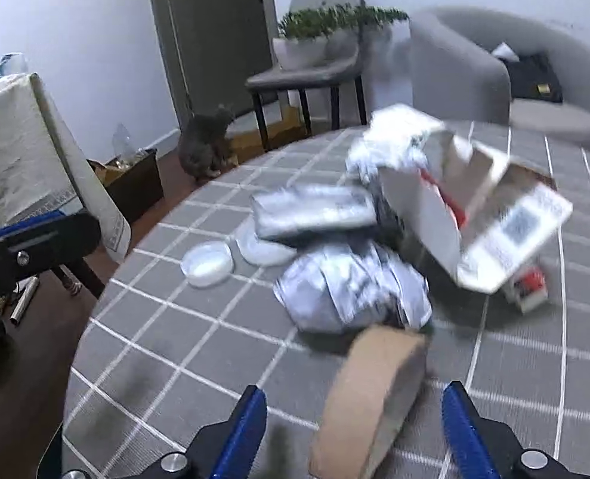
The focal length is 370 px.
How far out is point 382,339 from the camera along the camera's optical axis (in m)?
0.11

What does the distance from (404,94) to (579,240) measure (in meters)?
1.55

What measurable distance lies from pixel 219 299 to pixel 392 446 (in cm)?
11.9

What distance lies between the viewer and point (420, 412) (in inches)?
4.68

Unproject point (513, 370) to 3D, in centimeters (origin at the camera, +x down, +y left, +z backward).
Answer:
(5.2, -8.8, -12.2)

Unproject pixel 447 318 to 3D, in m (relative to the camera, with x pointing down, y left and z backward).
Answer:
(0.035, -0.068, -0.153)

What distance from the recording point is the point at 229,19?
225.0cm

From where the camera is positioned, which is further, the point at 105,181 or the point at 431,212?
the point at 105,181

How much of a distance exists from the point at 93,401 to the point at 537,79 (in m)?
1.41

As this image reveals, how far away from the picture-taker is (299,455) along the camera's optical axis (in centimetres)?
11.5

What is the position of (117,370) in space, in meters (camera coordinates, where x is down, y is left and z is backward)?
(0.062, 0.093, -0.164)

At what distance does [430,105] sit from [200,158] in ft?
3.60

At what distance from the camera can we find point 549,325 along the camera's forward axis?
13.4 cm

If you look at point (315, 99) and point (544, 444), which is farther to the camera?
point (315, 99)

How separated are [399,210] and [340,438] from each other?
0.10 m

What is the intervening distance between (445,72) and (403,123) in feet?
2.79

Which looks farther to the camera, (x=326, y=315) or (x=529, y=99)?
(x=529, y=99)

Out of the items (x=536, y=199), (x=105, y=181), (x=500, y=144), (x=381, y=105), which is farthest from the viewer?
(x=381, y=105)

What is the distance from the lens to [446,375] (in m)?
0.13

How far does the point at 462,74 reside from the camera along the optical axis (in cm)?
74.3

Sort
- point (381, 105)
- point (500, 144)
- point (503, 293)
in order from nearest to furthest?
point (503, 293) → point (500, 144) → point (381, 105)

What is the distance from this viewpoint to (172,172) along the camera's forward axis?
6.316 ft

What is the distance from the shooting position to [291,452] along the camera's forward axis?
0.12m
